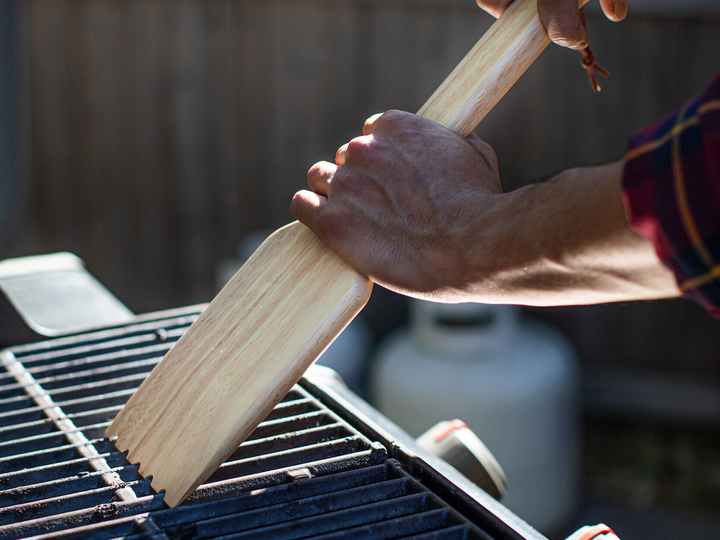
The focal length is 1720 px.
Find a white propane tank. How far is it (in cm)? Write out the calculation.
Pixel: (491, 396)
Opposite edges: (411, 321), (577, 476)
Size in the image = √((577 − 411)² + (476 − 321)²) = 227 px
Actual size ≈ 30.3 cm
Distance from the camera = focal length × actual size / size in the image = 1720 × 30.3 / 227 = 229.6 cm
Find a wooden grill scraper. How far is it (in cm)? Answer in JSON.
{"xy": [317, 278], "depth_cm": 114.9}
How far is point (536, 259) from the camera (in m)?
0.98
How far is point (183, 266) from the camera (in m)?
2.83
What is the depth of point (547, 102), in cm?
243.9
